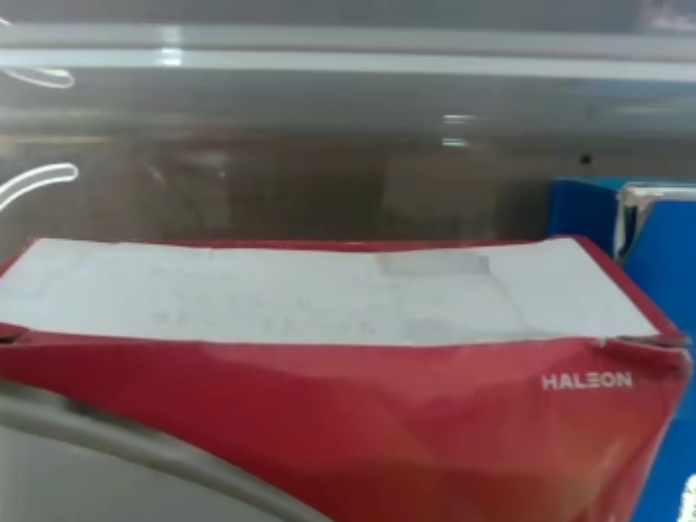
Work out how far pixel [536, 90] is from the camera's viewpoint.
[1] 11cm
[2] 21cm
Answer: [1] 11cm
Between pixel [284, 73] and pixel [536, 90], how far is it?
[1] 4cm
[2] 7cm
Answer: [1] 4cm
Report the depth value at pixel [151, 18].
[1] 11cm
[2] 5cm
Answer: [1] 11cm
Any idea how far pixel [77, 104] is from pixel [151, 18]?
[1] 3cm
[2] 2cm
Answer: [2] 2cm
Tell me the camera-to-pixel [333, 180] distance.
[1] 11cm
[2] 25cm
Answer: [1] 11cm
